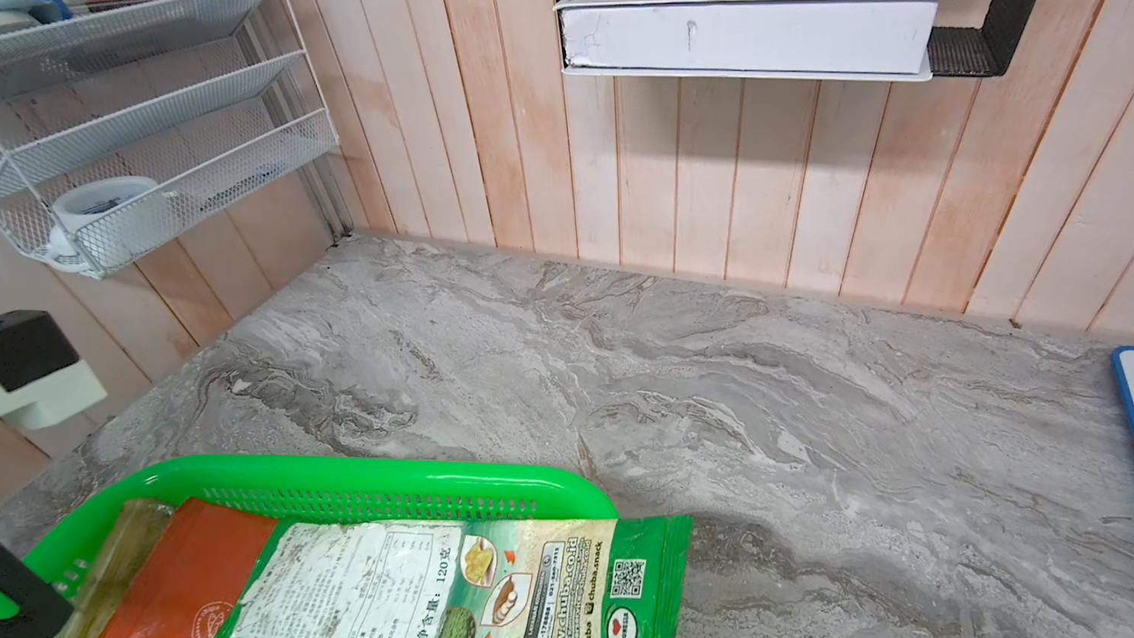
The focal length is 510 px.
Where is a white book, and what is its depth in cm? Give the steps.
Pixel: (748, 33)
Edge pixels: (559, 15), (936, 15)
Span in the image = 936 - 559 = 377 px
True span: about 25.9 cm
Depth = focal length * true span / span in the image = 510 * 25.9 / 377 = 35.0 cm
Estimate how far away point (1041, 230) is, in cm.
52.5
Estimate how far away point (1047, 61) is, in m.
0.449
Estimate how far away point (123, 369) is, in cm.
59.7
